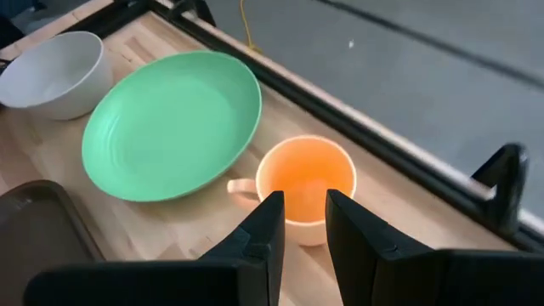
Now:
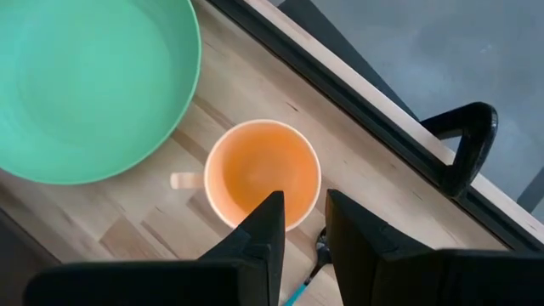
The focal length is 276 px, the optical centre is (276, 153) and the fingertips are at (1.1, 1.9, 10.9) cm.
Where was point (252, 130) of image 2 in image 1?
[297, 147]
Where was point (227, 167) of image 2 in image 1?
[274, 188]
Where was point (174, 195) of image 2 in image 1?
[224, 227]
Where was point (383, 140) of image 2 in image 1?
[424, 184]
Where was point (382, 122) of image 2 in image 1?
[421, 168]
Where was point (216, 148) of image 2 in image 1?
[264, 162]
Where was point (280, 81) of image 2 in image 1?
[322, 136]
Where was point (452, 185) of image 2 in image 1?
[498, 217]
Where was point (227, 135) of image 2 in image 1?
[274, 150]
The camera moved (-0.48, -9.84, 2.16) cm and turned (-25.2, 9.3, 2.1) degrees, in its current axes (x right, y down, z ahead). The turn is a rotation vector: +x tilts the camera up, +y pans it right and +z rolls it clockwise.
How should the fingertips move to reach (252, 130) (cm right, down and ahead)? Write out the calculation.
Same point in image 1: (297, 147)
Lens distortion: small
Without the rotation = (297, 147) rotated by (25.2, -9.3, -2.1) degrees = (248, 15)
Shift in y = 15 - 130 = -115 px
Pixels from centre = 15 - 153 = -138 px
Depth = (focal length * move down - pixels from centre * move ahead) / shift = (276 * (-9.84) - (-138) * 2.16) / (-115) = (-2715.84 - (-298.08)) / (-115) = -2417.76 / (-115) = 21.0 cm
Right of the camera = (x - centre x) * depth / focal length = (252 - 276) * 21.0 / 276 = -1.8 cm
Down from the camera = (y - centre y) * depth / focal length = (130 - 153) * 21.0 / 276 = -1.8 cm
From the fingertips = (right, down, depth) - fingertips = (-1.8, -1.8, 21.0) - (1.1, 1.9, 10.9) = (-2.9, -3.7, 10.1) cm
Would closing now pinch that exact spot? no
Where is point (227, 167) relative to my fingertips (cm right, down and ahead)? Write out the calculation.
Same point in image 1: (274, 188)
Lens distortion: small
Without the rotation = (274, 188) rotated by (25.2, -9.3, -2.1) degrees = (226, 64)
Shift in y = 64 - 167 = -103 px
Pixels from centre = 64 - 153 = -89 px
Depth = (focal length * move down - pixels from centre * move ahead) / shift = (276 * (-9.84) - (-89) * 2.16) / (-103) = (-2715.84 - (-192.24)) / (-103) = -2523.6 / (-103) = 24.5 cm
Right of the camera = (x - centre x) * depth / focal length = (227 - 276) * 24.5 / 276 = -4.3 cm
Down from the camera = (y - centre y) * depth / focal length = (167 - 153) * 24.5 / 276 = 1.2 cm
From the fingertips = (right, down, depth) - fingertips = (-4.3, 1.2, 24.5) - (1.1, 1.9, 10.9) = (-5.4, -0.7, 13.6) cm
Would closing now pinch that exact spot? no
